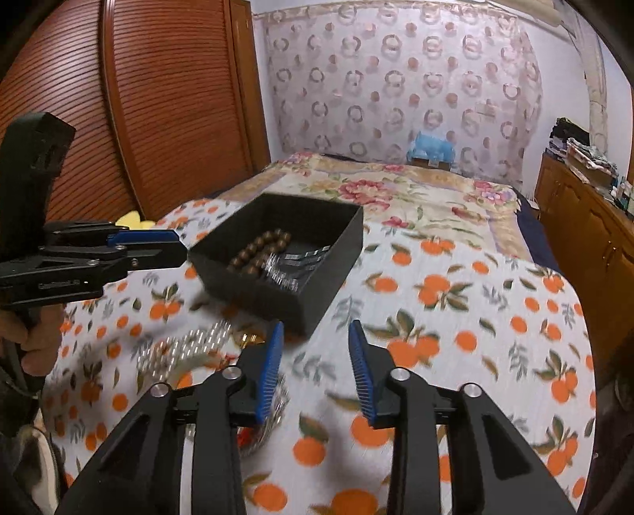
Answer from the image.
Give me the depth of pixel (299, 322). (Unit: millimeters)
Approx. 177 millimeters.

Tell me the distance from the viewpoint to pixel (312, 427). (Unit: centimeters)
Approx. 13.8 centimeters.

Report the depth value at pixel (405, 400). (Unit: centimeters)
Approx. 6.5 centimeters.

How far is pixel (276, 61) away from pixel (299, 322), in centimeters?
Approx. 236.7 centimeters.

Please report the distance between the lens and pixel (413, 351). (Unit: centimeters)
Approx. 17.2 centimeters.

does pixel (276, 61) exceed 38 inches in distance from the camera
Yes.

